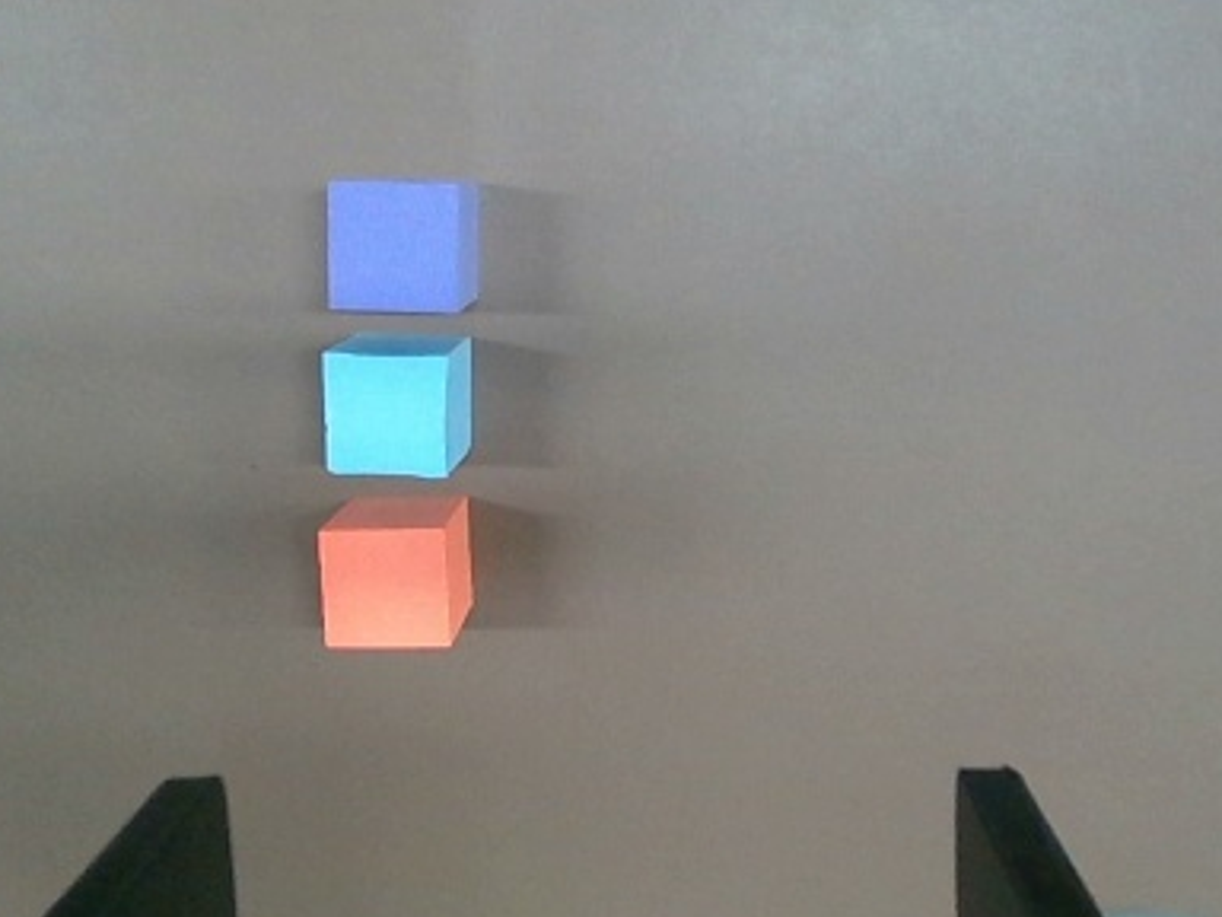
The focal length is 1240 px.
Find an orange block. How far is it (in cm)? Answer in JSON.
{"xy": [396, 549], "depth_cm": 59.3}
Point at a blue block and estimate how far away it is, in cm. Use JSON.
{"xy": [402, 237], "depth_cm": 56.5}
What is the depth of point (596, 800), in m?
0.678
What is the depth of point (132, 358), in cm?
64.3
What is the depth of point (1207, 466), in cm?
63.7
